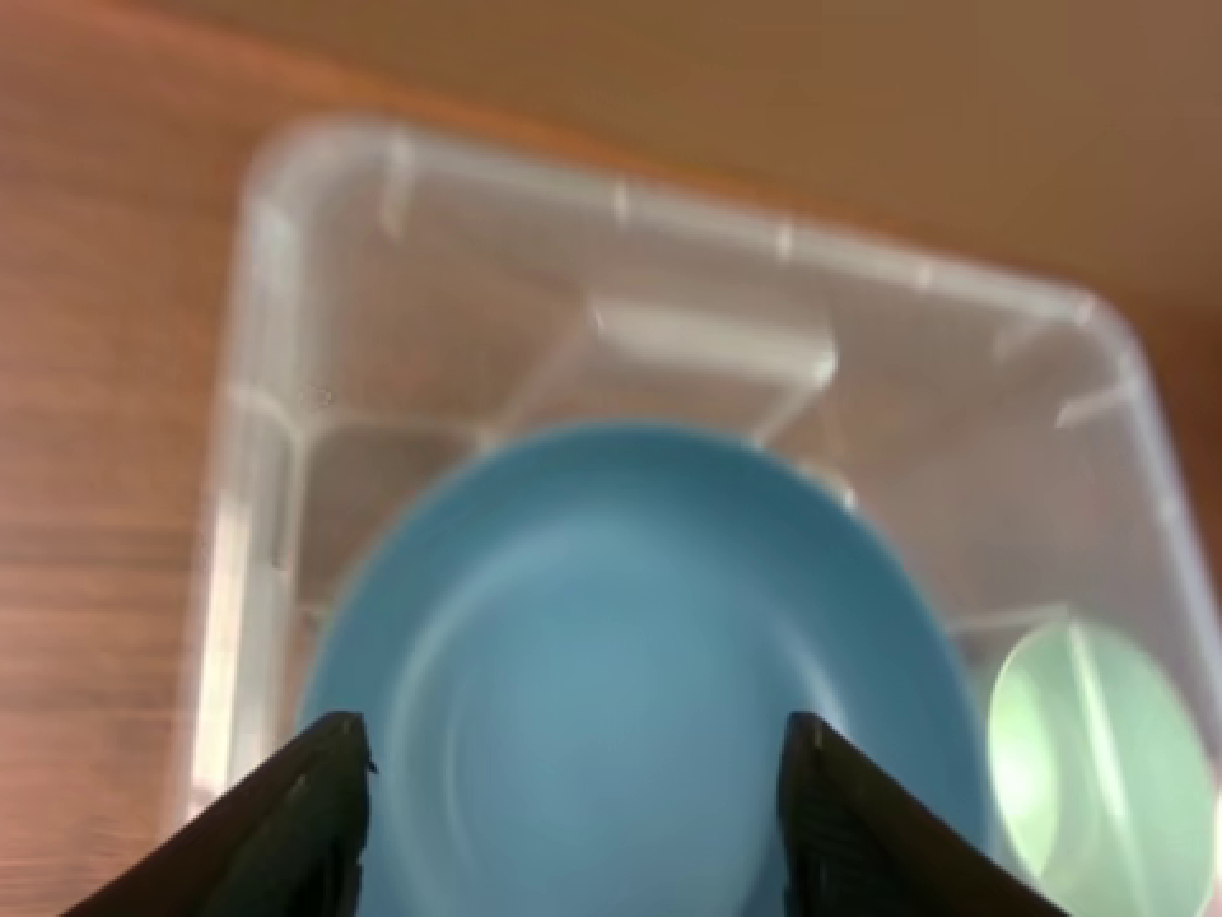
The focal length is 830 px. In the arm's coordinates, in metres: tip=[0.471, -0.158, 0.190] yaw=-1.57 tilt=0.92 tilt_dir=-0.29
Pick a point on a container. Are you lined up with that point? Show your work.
Container: at (490, 294)
Going straight down, the gripper lands at: (360, 794)
Gap right in the image ≈ 0.011 m
Gap up in the image ≈ 0.133 m
Image right, in the arm's axes = (cos(yaw), sin(yaw)) = (cos(-1.57), sin(-1.57)) = (0.001, -1.000)
Image up, in the arm's axes = (-sin(yaw), cos(yaw)) = (1.000, 0.001)
Move = gap right * image right + gap up * image up = 0.011 * (0.001, -1.000) + 0.133 * (1.000, 0.001) = (0.133, -0.011) m
Goal = tip + move = (0.471, -0.158) + (0.133, -0.011) = (0.604, -0.169) m
Length of the move = sqrt(0.133^2 + (-0.011)^2) = 0.133 m
Lined up (within 0.02 m)? 0.133 >= 0.02, so no
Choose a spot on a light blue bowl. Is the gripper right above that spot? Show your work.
Light blue bowl: at (625, 597)
Going straight down, the gripper lands at: (360, 794)
Gap right in the image ≈ 0.078 m
Gap up in the image ≈ 0.064 m
Image right, in the arm's axes = (cos(yaw), sin(yaw)) = (cos(-1.57), sin(-1.57)) = (0.001, -1.000)
Image up, in the arm's axes = (-sin(yaw), cos(yaw)) = (1.000, 0.001)
Move = gap right * image right + gap up * image up = 0.078 * (0.001, -1.000) + 0.064 * (1.000, 0.001) = (0.064, -0.078) m
Goal = tip + move = (0.471, -0.158) + (0.064, -0.078) = (0.535, -0.236) m
Length of the move = sqrt(0.064^2 + (-0.078)^2) = 0.101 m
Lined up (within 0.02 m)? 0.101 >= 0.02, so no
